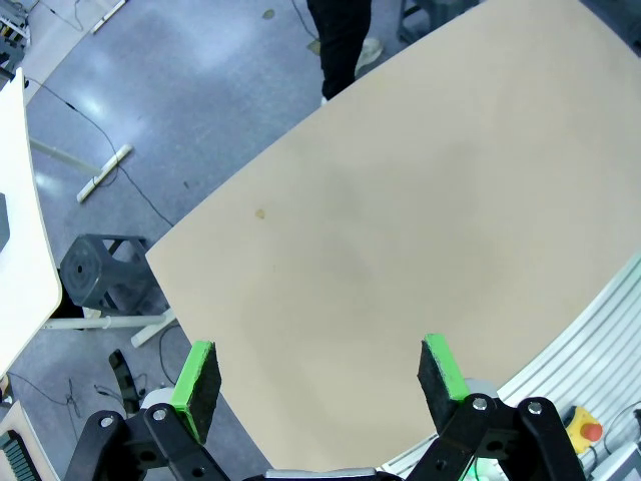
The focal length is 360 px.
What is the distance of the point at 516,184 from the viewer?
0.570 meters

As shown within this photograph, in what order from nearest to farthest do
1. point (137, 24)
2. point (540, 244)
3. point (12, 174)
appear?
point (540, 244)
point (12, 174)
point (137, 24)

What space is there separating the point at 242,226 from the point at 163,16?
2301mm

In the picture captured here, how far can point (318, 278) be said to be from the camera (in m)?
0.625

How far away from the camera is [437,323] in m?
0.569

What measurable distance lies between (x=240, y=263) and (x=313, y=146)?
256 millimetres

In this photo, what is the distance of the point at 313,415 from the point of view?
58.9cm

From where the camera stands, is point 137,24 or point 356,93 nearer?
point 356,93

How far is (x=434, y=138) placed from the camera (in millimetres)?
615

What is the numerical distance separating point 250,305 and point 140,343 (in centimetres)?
130.3

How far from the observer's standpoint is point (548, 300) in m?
0.530

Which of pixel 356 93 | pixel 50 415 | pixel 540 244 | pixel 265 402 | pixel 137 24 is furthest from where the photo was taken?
pixel 137 24

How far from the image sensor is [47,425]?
177.0 centimetres

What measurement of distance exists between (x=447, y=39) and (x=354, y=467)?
0.849 metres

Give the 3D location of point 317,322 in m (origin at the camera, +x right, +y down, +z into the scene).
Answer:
(-0.003, 0.129, 0.614)

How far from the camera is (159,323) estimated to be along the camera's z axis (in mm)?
1572

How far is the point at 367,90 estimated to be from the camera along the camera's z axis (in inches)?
25.94

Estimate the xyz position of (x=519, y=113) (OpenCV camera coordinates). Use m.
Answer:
(0.378, -0.252, 0.585)

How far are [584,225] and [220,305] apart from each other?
0.688 meters

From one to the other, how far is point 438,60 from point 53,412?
8.969 feet

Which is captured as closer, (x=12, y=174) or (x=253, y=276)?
(x=253, y=276)

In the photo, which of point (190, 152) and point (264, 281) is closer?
point (264, 281)

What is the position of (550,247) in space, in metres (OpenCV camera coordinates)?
(0.399, 0.001, 0.542)
